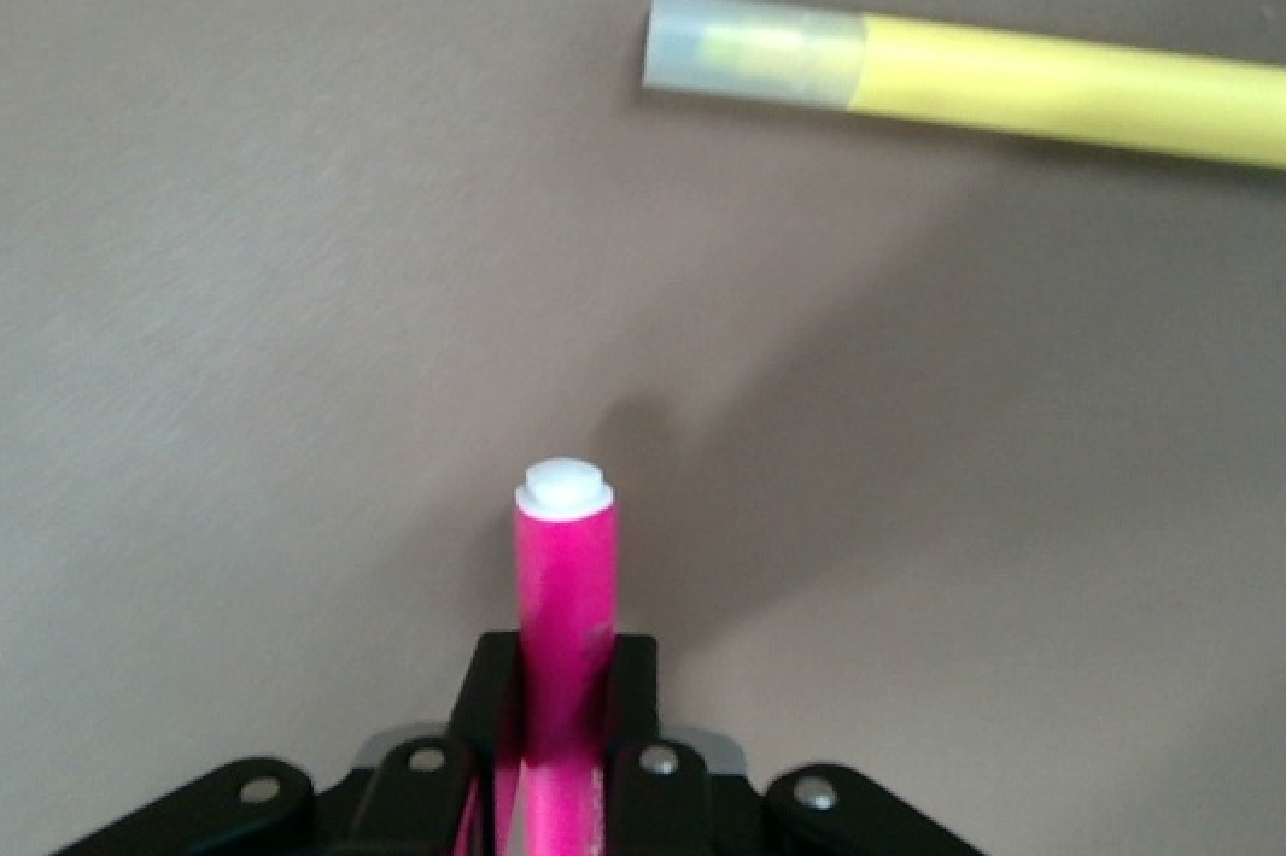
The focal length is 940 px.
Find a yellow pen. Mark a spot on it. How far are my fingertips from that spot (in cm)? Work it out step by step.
Where the fingertips would meet: at (571, 695), depth: about 16.4 cm
Yellow pen: at (1060, 90), depth: about 15.6 cm
Forward = object depth - fingertip depth = 15.6 - 16.4 = -0.8 cm
Right of the fingertips: about 8.2 cm
Down from the fingertips: about -10.4 cm
Total distance = sqrt(forward^2 + right^2 + down^2) = sqrt((-0.8)^2 + 8.2^2 + (-10.4)^2) = 13.3 cm
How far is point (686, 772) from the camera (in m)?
0.116
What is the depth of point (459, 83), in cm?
16.5
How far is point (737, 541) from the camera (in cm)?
18.4
